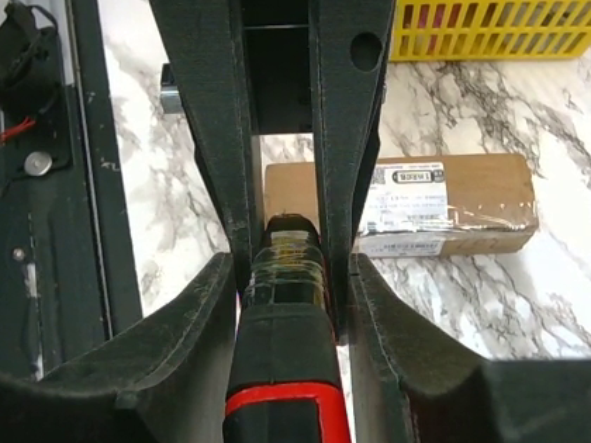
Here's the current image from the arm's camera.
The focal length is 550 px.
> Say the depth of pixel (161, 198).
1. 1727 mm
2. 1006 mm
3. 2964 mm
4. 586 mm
4
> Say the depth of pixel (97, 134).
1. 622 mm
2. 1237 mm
1
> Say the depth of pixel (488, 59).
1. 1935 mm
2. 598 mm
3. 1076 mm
2
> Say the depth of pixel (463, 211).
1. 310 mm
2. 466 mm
2
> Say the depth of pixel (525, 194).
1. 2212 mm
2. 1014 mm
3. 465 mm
3
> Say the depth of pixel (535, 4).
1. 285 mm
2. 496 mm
2
